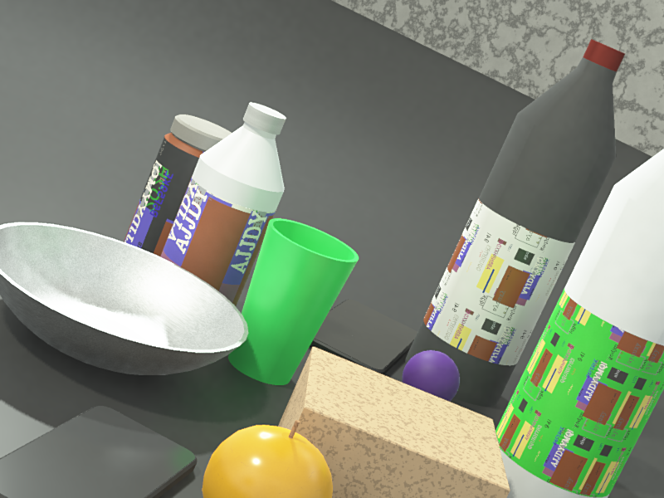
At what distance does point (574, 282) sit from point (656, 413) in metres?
0.476

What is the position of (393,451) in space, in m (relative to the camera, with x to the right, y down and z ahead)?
(0.035, 0.115, 0.726)

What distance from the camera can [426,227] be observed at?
167.5 cm

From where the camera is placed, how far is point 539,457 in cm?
84.5

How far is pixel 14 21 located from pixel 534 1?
3.019 metres

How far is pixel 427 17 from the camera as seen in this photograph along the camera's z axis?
15.930ft

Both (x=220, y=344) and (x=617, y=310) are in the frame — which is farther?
(x=220, y=344)

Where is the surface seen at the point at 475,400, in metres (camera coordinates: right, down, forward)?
(0.120, 0.127, 1.066)

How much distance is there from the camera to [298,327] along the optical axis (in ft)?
2.979

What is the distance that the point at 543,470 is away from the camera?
2.772 ft

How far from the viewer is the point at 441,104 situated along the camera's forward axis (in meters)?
3.160

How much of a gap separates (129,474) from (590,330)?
31.6 cm

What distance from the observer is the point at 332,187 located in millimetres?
1671

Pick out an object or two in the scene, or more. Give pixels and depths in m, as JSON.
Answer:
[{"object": "phone", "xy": [363, 336], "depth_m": 1.092}, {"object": "bottle", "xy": [524, 228], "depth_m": 1.026}]

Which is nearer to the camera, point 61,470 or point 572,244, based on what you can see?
point 61,470

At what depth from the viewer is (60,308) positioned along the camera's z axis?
886 millimetres

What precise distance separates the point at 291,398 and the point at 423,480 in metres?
0.126

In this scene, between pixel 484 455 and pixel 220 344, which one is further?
pixel 220 344
